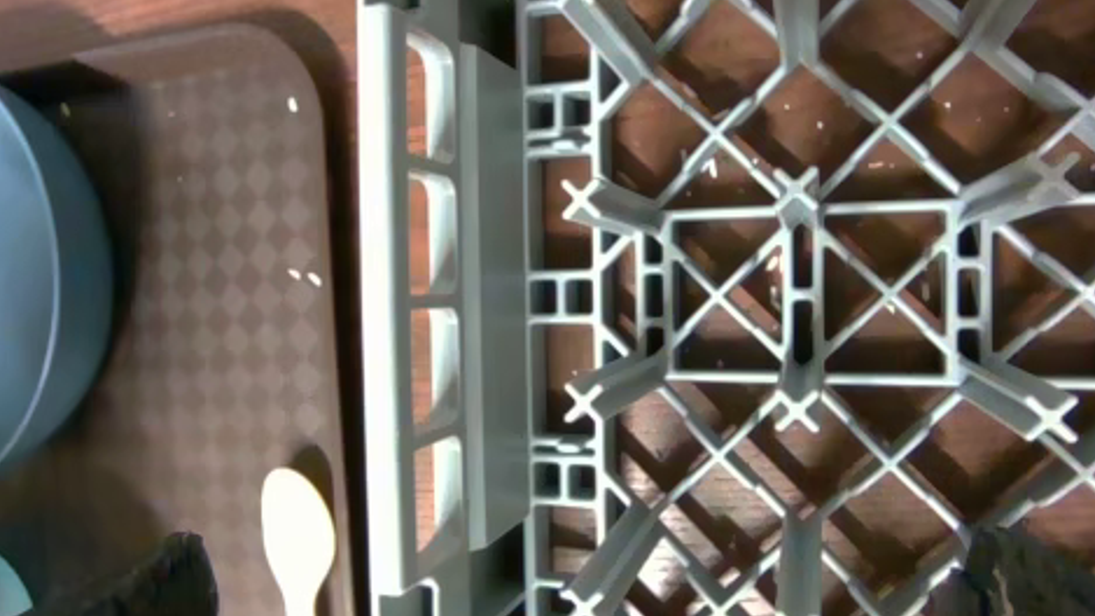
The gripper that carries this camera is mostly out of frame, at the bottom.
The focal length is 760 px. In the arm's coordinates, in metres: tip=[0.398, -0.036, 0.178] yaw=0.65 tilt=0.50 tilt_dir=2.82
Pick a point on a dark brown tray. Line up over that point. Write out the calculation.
Dark brown tray: pixel (187, 115)
Going straight down, the gripper lands at: (726, 410)
Offset right in the picture ≈ -0.240 m
Offset up in the picture ≈ 0.121 m
Picture right, in the arm's axes = (cos(yaw), sin(yaw)) = (cos(0.65), sin(0.65)) = (0.796, 0.605)
Picture up, in the arm's axes = (-sin(yaw), cos(yaw)) = (-0.605, 0.796)
Move = offset right · picture right + offset up · picture up = -0.240 · (0.796, 0.605) + 0.121 · (-0.605, 0.796) = (-0.264, -0.049) m
Target = tip + move = (0.398, -0.036) + (-0.264, -0.049) = (0.134, -0.085) m
Distance to move = √((-0.264)² + (-0.049)²) = 0.269 m
Lined up before moving (within 0.02 m)? 0.269 ≥ 0.02, so no
